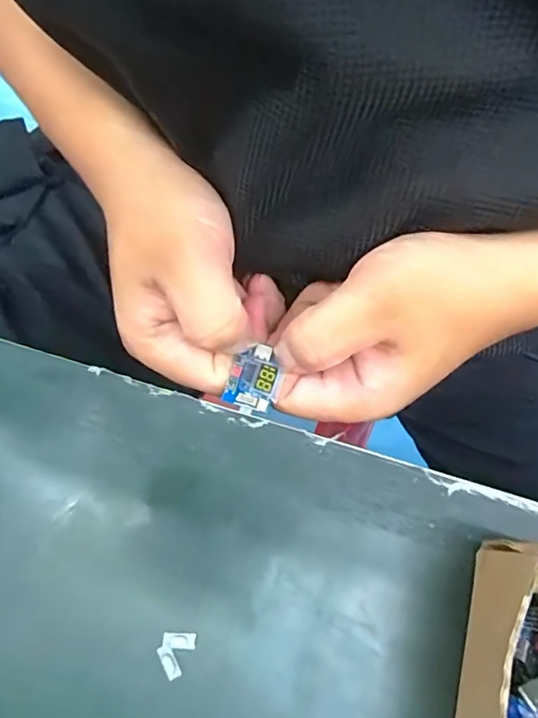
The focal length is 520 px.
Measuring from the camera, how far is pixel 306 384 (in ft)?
0.756

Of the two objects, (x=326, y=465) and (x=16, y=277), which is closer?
(x=326, y=465)

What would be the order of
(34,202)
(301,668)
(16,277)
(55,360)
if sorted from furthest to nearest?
(34,202), (16,277), (55,360), (301,668)

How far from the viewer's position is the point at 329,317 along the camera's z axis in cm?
20.4

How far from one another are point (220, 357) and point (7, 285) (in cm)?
14.6

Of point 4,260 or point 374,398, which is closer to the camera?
point 374,398

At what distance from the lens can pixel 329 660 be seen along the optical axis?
0.194 metres

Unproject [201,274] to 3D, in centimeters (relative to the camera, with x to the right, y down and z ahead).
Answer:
(-2.7, -3.4, 21.0)

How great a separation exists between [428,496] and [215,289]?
0.122 m

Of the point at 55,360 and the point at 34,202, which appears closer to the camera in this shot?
the point at 55,360

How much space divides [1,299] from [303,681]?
24.3 cm

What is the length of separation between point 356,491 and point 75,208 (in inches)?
9.91

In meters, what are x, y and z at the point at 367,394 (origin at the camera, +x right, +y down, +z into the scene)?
(0.041, 0.015, 0.218)

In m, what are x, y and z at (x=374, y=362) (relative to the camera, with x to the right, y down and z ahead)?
(0.044, 0.001, 0.217)

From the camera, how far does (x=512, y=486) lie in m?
0.426

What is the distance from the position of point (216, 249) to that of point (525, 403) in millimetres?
340

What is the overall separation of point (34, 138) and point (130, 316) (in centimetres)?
18.3

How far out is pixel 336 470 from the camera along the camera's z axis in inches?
8.54

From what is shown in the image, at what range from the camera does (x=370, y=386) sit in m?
0.217

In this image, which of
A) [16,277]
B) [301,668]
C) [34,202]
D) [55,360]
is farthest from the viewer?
[34,202]

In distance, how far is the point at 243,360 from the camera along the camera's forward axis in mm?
234

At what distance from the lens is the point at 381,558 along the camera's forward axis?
0.206 metres

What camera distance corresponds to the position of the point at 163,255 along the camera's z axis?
214mm
